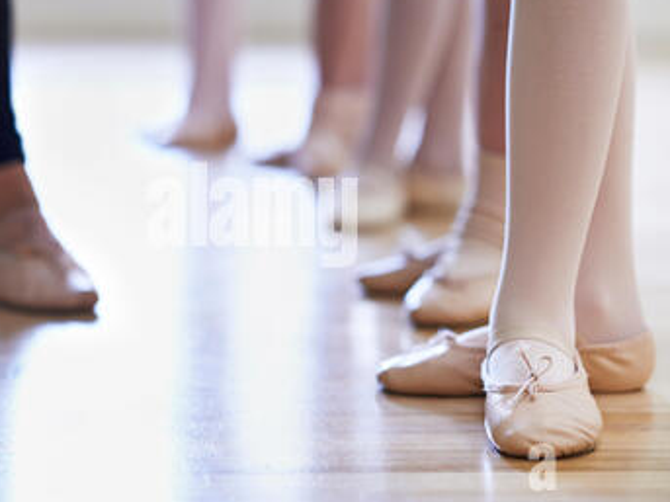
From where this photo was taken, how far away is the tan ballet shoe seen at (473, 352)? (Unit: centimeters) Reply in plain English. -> Looks like 135 cm.
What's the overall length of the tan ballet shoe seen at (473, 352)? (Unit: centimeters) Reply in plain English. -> It comes to about 20 cm.
